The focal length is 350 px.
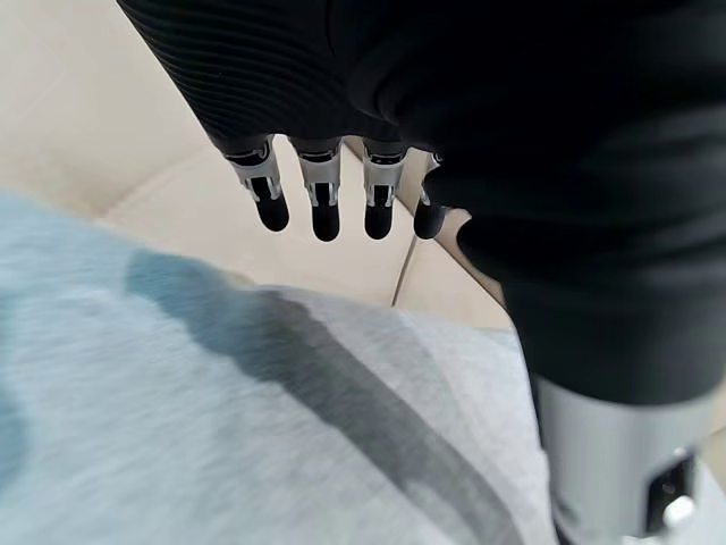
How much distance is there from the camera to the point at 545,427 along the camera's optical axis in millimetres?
75

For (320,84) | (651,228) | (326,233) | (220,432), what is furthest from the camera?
(326,233)

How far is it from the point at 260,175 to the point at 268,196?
12mm

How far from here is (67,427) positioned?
98mm

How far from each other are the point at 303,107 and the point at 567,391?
0.086 metres

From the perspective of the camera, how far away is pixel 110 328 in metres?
0.120

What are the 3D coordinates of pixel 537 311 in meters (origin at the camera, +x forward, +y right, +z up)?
(0.062, 0.029, -0.003)

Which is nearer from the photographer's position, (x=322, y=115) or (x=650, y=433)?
(x=650, y=433)

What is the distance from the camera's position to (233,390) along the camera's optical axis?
0.121 meters

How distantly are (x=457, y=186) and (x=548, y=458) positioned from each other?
0.062 m

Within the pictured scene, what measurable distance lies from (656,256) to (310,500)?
104 millimetres

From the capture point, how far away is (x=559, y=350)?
0.063m

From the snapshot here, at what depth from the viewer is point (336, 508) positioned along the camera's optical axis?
0.349 ft

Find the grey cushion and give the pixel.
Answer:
(226, 421)

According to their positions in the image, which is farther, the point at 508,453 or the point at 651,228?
the point at 508,453

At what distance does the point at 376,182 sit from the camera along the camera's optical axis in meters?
0.164

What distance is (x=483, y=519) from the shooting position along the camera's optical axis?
12.2 cm

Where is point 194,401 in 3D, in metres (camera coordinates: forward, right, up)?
(0.115, -0.057, -0.035)
